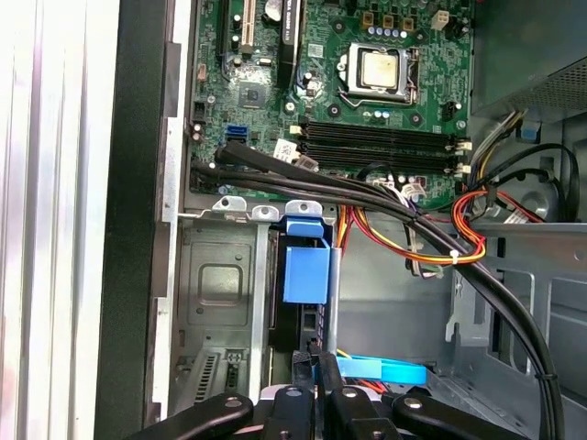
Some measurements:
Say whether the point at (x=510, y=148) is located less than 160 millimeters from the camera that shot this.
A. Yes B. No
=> B. No
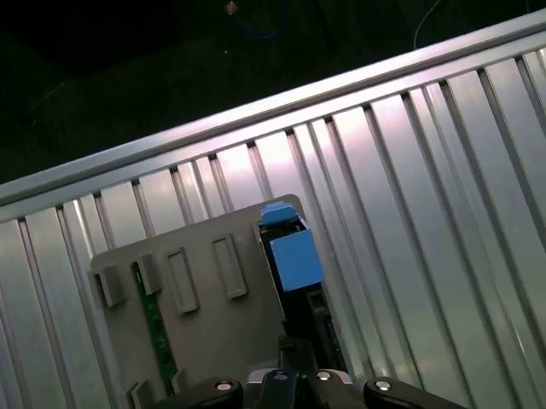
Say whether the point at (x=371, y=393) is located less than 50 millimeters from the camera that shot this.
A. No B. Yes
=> A. No
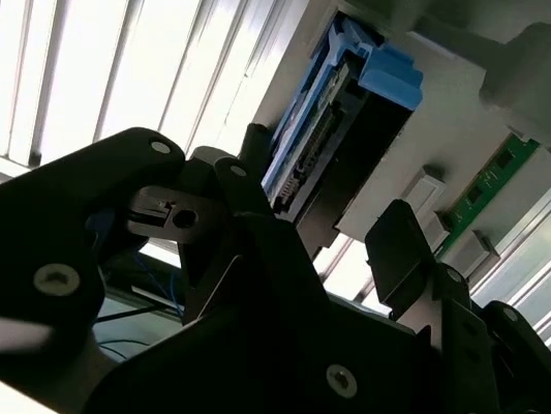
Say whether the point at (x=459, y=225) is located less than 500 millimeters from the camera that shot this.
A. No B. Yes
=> B. Yes
